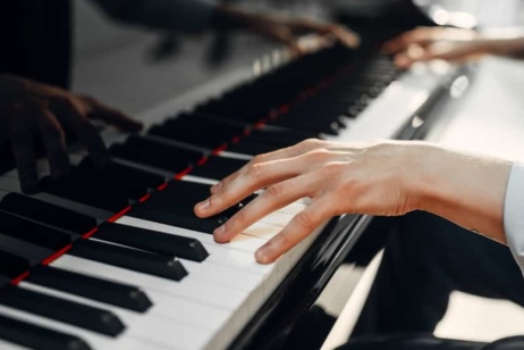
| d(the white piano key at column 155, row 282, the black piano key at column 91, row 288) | 44 mm |
